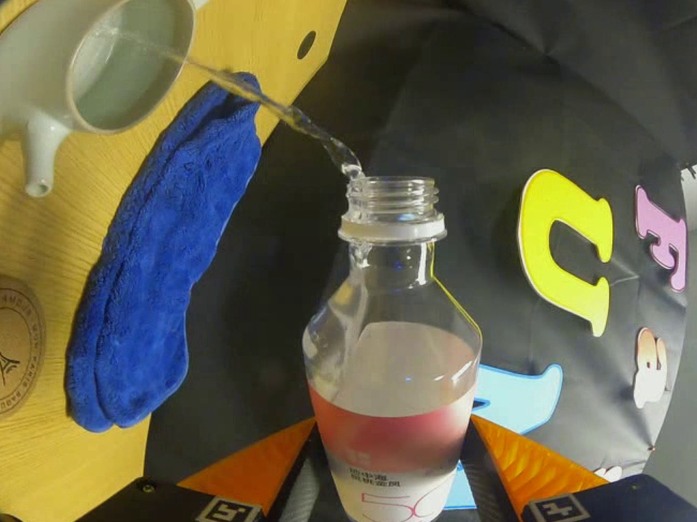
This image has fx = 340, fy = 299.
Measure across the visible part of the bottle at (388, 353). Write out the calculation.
Physical size ≈ 5.0 cm
Opposite edges: (302, 341), (477, 367)
Apparent size = sqrt((477 - 302)^2 + (367 - 341)^2) = 177 px
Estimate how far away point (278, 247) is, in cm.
45.4
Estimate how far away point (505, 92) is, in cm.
59.0
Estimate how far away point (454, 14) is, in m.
0.517
